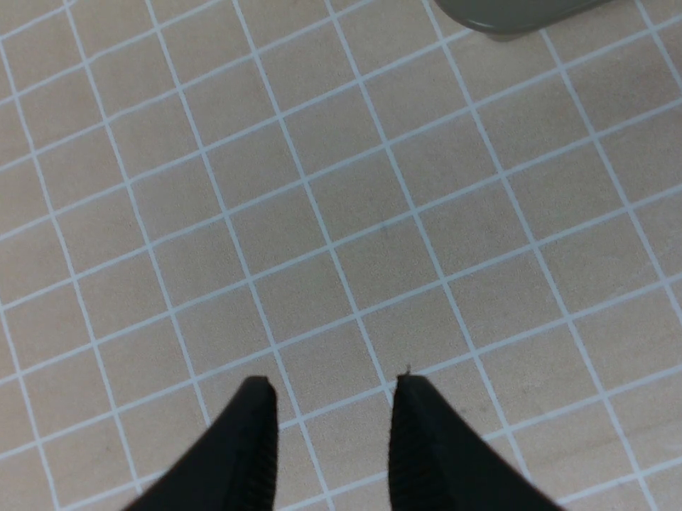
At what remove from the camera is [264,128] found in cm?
35.4

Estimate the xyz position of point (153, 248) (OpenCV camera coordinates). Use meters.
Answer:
(-0.105, -0.004, 0.355)

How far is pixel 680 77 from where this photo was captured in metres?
0.325

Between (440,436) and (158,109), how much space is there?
1.040ft

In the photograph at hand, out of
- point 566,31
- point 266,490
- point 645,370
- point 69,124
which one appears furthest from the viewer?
point 69,124

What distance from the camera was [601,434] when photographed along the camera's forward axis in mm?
309

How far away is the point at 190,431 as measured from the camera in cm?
33.9

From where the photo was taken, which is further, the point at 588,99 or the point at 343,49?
the point at 343,49

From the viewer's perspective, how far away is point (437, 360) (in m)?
0.325

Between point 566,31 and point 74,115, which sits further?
point 74,115

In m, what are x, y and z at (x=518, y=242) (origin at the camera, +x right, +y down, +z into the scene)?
(0.089, -0.007, 0.326)

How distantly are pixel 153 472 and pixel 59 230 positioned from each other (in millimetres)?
147

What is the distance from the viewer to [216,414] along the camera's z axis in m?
0.338

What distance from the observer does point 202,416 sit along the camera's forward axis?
1.112 ft

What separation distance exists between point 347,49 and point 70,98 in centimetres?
16.5

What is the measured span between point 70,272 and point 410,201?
0.195 meters

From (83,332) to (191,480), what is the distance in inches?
11.97

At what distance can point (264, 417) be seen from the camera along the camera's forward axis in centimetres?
9.7

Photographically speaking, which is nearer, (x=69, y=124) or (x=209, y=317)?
(x=209, y=317)

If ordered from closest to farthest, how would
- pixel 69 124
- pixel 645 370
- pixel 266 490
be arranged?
1. pixel 266 490
2. pixel 645 370
3. pixel 69 124

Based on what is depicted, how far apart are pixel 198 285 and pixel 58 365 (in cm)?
9.2

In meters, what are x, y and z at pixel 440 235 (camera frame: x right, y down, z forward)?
(0.051, -0.010, 0.333)

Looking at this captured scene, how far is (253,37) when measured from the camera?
36.2 centimetres
